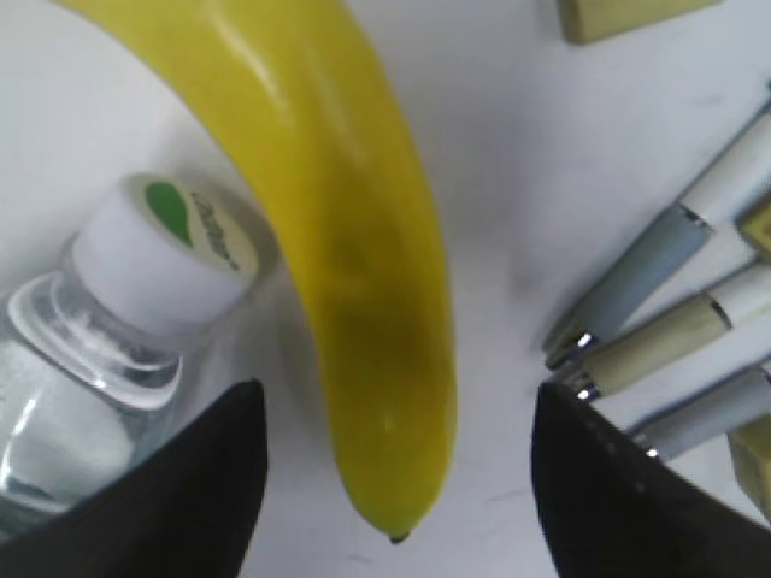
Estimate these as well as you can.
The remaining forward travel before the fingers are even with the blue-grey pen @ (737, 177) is 0.060 metres.
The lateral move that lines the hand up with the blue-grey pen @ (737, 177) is 0.091 metres right.
